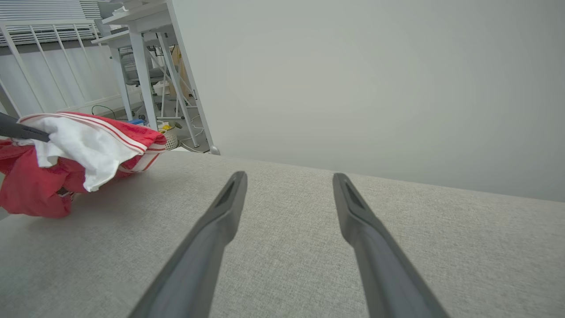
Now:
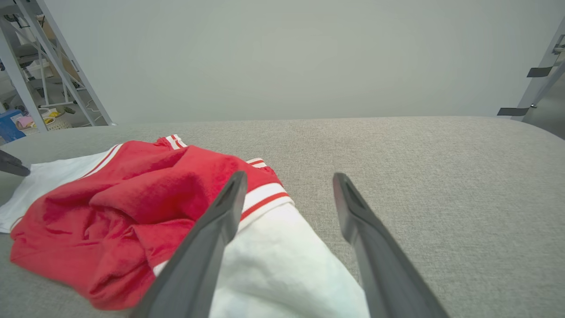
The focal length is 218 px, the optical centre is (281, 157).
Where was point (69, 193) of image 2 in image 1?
hidden
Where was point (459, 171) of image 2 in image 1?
out of view
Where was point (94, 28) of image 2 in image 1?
[217, 64]
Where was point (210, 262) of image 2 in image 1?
on the gripper
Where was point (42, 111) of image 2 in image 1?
[158, 123]
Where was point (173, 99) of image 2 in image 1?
[272, 132]
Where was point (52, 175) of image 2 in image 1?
[169, 208]
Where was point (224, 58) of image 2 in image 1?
[333, 100]
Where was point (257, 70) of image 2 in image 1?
[367, 114]
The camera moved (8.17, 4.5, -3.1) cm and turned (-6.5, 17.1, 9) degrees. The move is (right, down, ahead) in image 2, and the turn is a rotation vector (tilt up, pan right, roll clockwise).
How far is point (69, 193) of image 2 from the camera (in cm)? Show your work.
Same point in image 1: hidden, so can't triangulate
Depth ≈ 19.5 cm
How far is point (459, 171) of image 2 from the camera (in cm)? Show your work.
Same point in image 1: out of view, so can't triangulate
Depth ≈ 22.5 cm
